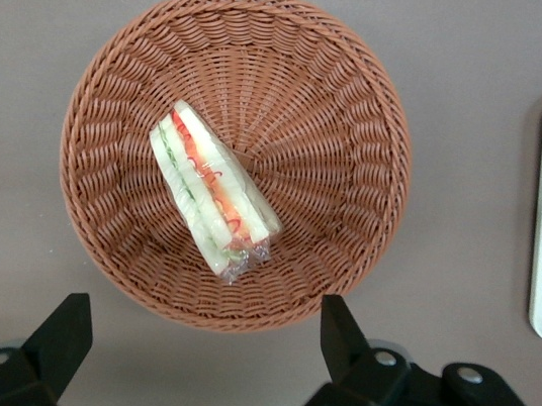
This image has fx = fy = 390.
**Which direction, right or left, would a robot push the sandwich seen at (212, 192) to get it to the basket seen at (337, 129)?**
right

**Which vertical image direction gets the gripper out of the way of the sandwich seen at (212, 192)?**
down

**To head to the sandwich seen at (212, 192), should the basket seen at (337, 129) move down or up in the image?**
down

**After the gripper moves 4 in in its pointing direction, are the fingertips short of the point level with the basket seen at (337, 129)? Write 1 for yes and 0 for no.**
1

